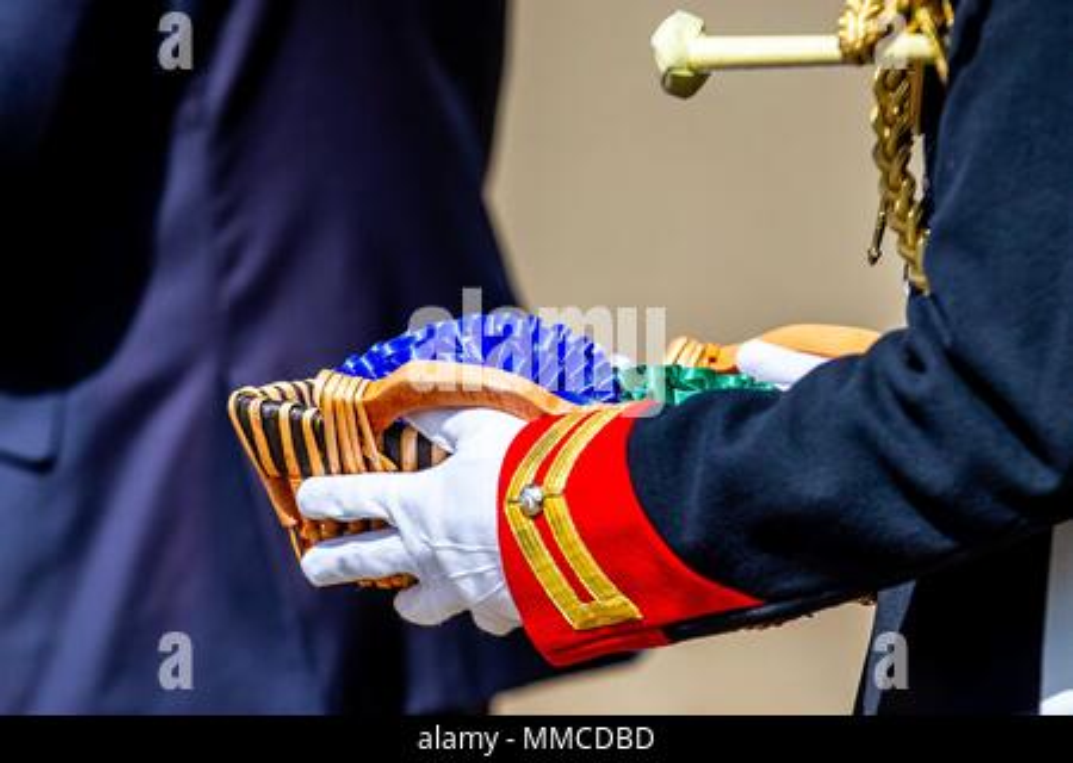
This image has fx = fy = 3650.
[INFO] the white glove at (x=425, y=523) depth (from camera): 216 centimetres
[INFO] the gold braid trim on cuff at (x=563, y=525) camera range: 212 centimetres
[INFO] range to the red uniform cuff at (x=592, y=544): 212 centimetres
